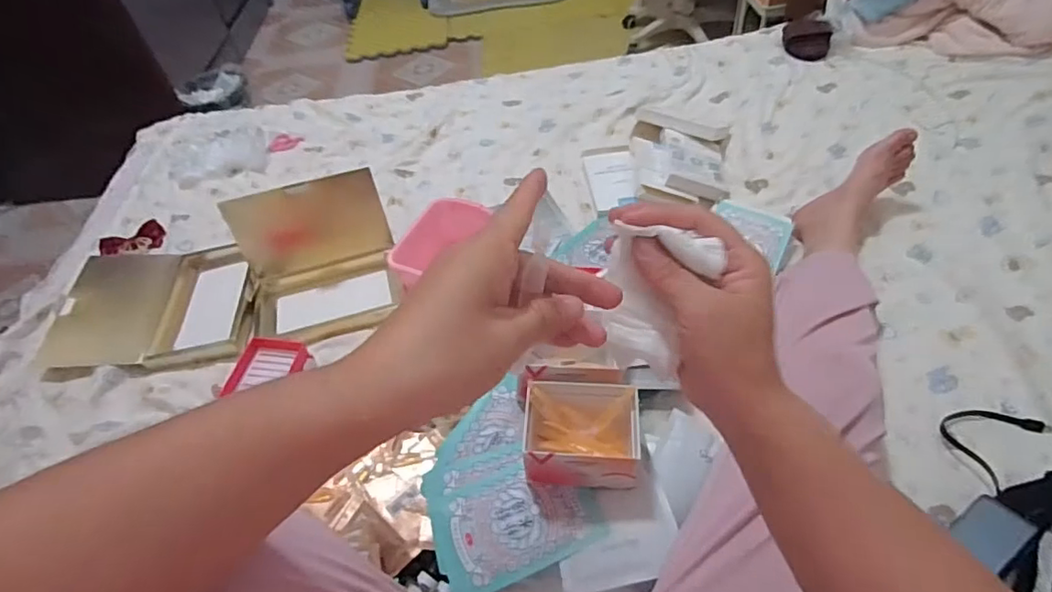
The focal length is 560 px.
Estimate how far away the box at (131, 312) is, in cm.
86.7
